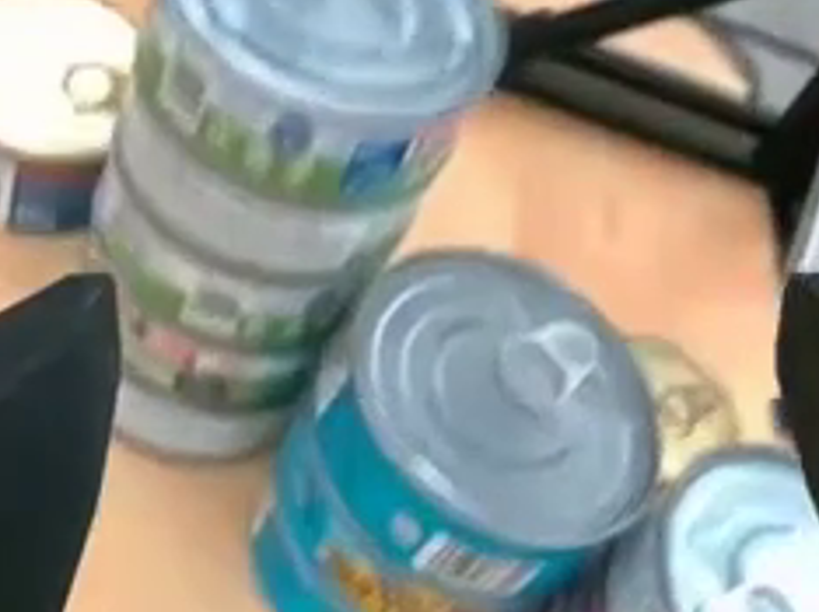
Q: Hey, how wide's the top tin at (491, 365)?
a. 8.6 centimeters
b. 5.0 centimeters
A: a.
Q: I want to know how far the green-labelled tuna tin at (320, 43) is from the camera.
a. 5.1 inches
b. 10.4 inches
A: b.
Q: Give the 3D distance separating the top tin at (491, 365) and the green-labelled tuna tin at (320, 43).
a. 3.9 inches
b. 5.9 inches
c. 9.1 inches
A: a.
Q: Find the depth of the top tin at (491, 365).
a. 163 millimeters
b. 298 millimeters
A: b.
